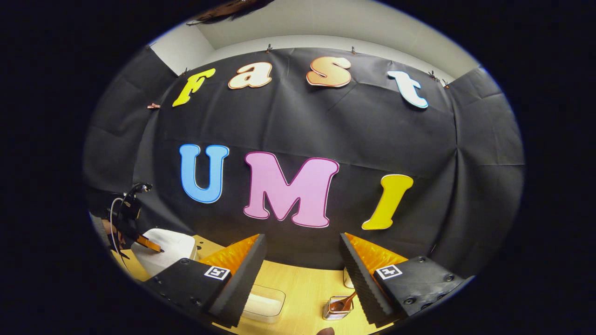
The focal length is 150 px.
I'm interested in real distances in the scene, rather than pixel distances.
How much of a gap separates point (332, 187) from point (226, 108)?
23.06 inches

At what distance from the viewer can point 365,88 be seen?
1.664 ft

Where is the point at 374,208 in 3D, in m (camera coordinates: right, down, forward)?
(0.305, 0.168, 0.536)

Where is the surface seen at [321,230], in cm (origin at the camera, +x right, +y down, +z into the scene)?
(9.5, 27.3, 56.9)

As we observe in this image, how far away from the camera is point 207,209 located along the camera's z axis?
0.612 metres

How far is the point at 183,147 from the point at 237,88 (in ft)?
1.363

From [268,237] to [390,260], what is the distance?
628 mm

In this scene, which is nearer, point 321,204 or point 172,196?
point 321,204

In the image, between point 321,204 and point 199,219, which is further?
point 199,219

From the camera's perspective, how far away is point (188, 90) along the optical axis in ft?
1.746

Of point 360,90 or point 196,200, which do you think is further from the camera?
point 196,200

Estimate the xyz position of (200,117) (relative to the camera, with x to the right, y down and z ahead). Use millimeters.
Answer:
(-462, -292, 547)

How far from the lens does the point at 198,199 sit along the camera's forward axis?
0.597 metres

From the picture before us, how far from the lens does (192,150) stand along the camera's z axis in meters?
0.565

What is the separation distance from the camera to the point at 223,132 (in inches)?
21.81

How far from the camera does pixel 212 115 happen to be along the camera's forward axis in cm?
54.7

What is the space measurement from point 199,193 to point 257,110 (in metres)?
0.507

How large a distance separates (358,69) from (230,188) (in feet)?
2.808

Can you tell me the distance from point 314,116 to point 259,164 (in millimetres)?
297

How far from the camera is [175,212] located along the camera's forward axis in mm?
644

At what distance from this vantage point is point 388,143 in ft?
1.637
